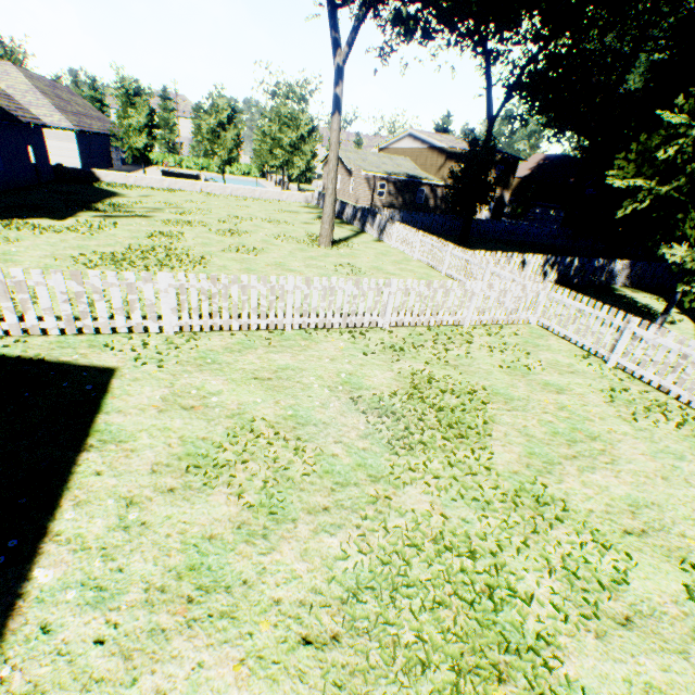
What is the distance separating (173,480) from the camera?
409 centimetres

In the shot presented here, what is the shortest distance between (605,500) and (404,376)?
3.51 m

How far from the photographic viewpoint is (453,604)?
3.27m

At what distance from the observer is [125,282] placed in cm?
649

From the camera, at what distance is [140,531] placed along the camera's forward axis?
351 cm

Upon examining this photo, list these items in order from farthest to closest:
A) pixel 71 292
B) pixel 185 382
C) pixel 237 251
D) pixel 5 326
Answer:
pixel 237 251
pixel 71 292
pixel 5 326
pixel 185 382

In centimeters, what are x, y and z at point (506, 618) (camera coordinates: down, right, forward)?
(248, 146, 318)

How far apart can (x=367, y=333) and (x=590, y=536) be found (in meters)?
5.58

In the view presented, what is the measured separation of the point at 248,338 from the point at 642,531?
7.05 meters

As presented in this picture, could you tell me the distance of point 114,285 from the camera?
6426mm

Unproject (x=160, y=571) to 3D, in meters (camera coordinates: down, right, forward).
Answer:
(2.07, -1.73, 3.20)

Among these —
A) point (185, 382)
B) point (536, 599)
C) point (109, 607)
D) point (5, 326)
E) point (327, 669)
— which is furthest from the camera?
point (5, 326)

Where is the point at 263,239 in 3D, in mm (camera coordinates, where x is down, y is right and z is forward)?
(-5135, -4000, 16516)

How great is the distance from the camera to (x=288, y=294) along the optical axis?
24.9ft

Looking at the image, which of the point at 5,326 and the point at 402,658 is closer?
the point at 402,658

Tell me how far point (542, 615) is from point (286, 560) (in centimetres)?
249

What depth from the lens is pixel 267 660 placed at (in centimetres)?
273

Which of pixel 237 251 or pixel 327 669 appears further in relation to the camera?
pixel 237 251

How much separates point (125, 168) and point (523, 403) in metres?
52.0

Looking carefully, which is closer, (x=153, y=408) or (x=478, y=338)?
(x=153, y=408)

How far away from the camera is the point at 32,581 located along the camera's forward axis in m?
3.01

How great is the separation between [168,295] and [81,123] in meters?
39.3

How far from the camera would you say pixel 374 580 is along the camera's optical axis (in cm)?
338
